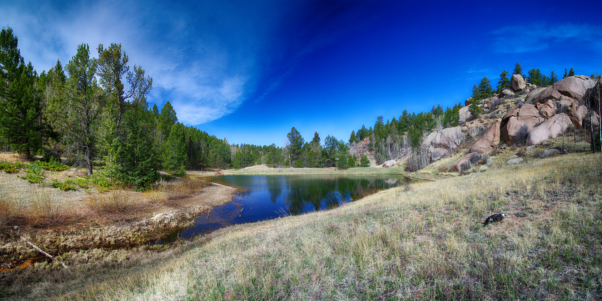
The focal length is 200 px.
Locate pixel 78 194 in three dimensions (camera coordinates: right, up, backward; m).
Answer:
(-15.04, -2.99, -13.53)

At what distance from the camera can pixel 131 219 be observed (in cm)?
1236

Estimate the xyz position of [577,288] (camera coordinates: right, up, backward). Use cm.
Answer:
(352, -175, -255)

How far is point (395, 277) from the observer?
329 cm

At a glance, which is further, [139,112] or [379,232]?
[139,112]

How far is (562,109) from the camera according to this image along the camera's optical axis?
31984mm

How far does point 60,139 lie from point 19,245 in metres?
19.3

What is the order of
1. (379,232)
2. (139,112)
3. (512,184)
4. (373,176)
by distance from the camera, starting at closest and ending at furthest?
(379,232) → (512,184) → (139,112) → (373,176)

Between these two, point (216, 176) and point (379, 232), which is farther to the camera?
point (216, 176)

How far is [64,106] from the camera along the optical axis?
679 inches

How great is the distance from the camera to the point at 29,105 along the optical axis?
61.8 ft

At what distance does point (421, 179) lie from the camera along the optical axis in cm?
3688

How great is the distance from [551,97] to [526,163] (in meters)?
24.8

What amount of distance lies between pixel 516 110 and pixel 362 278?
52.6 m

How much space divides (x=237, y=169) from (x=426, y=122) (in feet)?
250

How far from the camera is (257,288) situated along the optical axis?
3.55m

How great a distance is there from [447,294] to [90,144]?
26.3m

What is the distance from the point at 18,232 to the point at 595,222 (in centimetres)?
1853

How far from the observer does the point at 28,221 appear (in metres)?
9.02

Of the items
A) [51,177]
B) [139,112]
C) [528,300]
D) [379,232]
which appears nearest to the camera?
[528,300]

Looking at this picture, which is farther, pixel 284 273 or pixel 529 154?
pixel 529 154

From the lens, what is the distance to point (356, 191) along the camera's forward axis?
2964 centimetres

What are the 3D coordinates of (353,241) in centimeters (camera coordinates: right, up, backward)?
(134, -233, -514)
